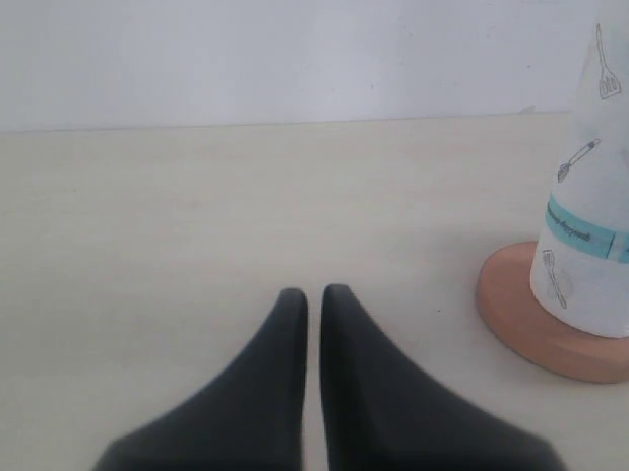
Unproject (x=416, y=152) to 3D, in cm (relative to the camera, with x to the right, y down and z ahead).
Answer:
(12.0, -9.8, 58.6)

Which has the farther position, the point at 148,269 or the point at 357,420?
the point at 148,269

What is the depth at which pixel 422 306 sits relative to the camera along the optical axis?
0.373m

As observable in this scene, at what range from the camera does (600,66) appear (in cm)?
25.2

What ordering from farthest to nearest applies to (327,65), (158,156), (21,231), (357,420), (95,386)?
(327,65)
(158,156)
(21,231)
(95,386)
(357,420)

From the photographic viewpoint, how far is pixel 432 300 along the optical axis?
0.377m

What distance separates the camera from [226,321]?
36.0 centimetres

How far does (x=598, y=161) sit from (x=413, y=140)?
0.354m

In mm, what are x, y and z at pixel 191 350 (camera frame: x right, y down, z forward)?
(-82, 77, 339)

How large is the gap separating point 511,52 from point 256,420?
675 mm

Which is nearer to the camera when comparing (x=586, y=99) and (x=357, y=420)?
(x=357, y=420)

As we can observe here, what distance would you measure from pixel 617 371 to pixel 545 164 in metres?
0.304

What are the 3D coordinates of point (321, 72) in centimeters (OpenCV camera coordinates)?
(0.9, -20.6, 62.2)

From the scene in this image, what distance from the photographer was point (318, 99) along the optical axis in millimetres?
643

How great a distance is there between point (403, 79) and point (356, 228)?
279mm

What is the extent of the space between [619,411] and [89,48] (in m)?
0.610

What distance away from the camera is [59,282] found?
0.395 m

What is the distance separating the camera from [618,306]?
30.9 cm

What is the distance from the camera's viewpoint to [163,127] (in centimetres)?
64.4

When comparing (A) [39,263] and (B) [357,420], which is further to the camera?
(A) [39,263]

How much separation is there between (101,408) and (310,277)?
0.170 metres

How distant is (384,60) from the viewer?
621 millimetres

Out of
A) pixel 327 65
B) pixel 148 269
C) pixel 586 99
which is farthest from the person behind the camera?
pixel 327 65
